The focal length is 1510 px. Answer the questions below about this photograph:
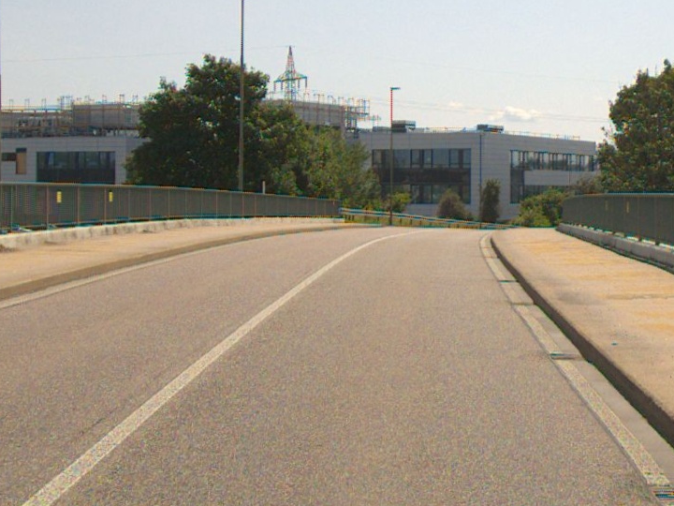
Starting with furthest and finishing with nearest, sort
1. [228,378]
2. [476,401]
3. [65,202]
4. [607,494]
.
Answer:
[65,202] → [228,378] → [476,401] → [607,494]

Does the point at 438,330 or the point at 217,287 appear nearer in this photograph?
the point at 438,330

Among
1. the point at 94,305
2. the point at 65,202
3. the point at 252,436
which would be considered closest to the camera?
the point at 252,436

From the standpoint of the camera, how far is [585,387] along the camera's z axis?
36.5 feet

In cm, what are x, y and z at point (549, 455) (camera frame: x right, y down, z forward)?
(118, 107, 833)

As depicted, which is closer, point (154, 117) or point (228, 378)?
point (228, 378)

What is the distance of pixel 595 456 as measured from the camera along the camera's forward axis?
27.2ft

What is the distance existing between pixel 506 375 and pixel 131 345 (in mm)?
3676

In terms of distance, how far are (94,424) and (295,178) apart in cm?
6755

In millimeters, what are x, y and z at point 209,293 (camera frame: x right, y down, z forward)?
(-1659, 498, 19884)

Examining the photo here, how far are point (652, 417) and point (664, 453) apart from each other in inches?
48.2

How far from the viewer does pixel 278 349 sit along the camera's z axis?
44.1ft

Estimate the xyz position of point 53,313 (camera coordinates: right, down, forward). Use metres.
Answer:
(-3.04, 0.61, 16.57)

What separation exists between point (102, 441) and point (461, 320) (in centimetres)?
822

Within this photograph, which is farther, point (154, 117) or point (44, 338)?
point (154, 117)

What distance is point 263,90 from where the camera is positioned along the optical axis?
255 feet

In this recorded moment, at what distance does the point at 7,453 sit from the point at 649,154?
65.5 meters

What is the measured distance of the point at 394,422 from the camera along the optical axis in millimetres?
9434

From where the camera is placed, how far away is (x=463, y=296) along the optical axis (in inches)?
780

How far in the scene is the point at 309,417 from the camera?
31.4ft

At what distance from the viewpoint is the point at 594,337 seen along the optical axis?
43.6 ft

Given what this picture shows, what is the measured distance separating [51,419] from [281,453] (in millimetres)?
1855

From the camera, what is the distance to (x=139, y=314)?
16510mm
